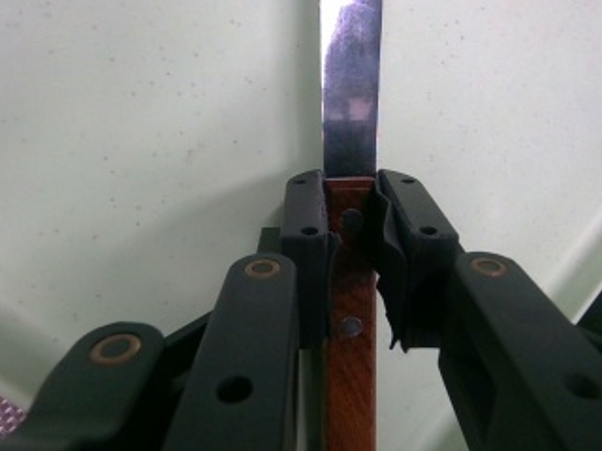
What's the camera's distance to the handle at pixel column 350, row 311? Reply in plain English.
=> The scene depth at the handle at pixel column 350, row 311 is 98 millimetres.
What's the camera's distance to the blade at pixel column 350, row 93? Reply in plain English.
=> The scene depth at the blade at pixel column 350, row 93 is 95 millimetres.
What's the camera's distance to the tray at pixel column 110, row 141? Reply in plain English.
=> The scene depth at the tray at pixel column 110, row 141 is 92 millimetres.
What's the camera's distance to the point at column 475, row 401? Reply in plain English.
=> The scene depth at the point at column 475, row 401 is 70 millimetres.
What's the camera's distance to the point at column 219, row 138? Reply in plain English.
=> The scene depth at the point at column 219, row 138 is 100 millimetres.
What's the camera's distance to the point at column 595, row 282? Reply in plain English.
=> The scene depth at the point at column 595, row 282 is 145 millimetres.
